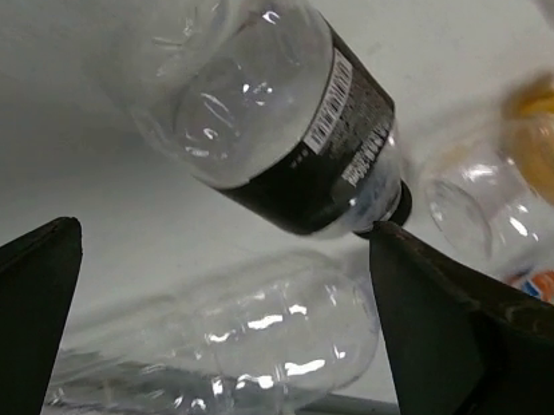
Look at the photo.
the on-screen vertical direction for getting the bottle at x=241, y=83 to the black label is down
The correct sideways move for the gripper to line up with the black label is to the right.
